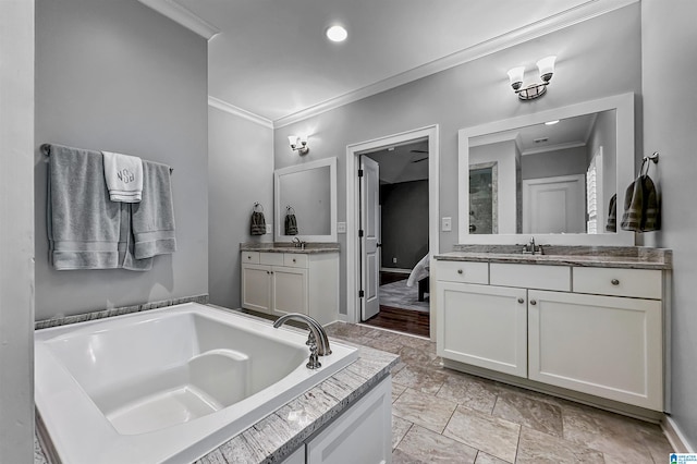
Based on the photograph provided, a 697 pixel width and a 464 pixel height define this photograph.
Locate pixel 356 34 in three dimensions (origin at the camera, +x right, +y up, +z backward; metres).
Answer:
(0.06, 1.53, -2.28)

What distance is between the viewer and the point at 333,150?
11.2ft

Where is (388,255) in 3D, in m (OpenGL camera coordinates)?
(1.01, -0.59, -7.48)

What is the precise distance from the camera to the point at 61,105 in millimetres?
1524

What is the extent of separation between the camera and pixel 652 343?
149 cm

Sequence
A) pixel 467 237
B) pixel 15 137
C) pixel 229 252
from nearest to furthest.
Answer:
pixel 15 137
pixel 467 237
pixel 229 252

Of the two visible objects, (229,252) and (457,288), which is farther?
(229,252)

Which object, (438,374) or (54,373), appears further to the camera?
(438,374)

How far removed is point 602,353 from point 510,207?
3.76ft

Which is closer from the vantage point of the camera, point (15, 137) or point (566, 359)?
point (15, 137)

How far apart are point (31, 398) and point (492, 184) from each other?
2674 millimetres

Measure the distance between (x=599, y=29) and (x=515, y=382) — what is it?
2435 mm

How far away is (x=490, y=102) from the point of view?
2.41m

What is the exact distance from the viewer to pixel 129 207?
1.73m

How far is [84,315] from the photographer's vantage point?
5.18 feet

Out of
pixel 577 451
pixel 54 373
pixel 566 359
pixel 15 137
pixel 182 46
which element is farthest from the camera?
pixel 182 46

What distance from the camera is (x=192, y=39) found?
6.86ft

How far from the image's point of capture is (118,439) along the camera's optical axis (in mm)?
678

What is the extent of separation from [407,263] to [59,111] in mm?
6543

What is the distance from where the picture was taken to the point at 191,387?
159 cm

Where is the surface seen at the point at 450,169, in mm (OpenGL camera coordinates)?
(902, 554, -2609)

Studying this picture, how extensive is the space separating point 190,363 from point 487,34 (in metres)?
3.05

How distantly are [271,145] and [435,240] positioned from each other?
258cm
